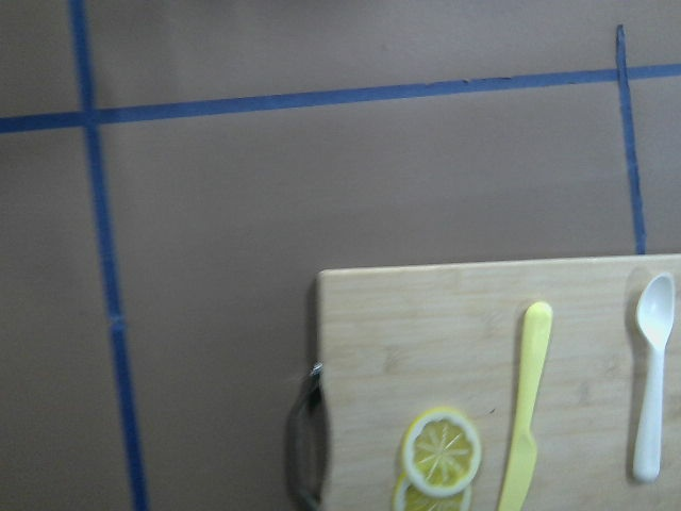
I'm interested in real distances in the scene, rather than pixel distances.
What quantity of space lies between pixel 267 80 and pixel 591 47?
0.843ft

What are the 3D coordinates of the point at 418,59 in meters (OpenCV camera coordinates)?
(0.057, -0.146, 0.363)

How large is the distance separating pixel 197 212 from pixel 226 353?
0.325ft

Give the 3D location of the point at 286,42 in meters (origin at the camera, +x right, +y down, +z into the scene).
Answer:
(-0.038, -0.151, 0.345)

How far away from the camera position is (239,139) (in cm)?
34.0

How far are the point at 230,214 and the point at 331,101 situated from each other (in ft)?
0.352

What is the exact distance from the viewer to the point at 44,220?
31.7 centimetres

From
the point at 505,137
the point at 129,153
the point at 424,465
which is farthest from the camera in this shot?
the point at 505,137

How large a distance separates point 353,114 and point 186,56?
11.9 centimetres

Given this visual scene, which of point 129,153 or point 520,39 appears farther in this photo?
point 520,39

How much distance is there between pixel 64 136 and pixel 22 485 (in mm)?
228

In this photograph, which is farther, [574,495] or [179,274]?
[574,495]

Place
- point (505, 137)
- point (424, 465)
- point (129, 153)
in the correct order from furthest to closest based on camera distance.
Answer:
point (505, 137), point (424, 465), point (129, 153)

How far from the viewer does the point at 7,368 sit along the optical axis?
0.315 meters

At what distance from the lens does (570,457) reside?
1.245 feet

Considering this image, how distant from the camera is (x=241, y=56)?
0.339 meters

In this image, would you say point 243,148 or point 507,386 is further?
point 507,386

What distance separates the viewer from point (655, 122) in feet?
1.323

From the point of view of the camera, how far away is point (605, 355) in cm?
38.2

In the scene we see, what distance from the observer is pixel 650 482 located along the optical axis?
1.298 ft

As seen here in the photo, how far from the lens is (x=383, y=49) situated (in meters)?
0.358

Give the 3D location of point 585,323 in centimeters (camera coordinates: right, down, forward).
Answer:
(18.7, 4.9, 37.8)

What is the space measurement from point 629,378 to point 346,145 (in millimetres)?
285
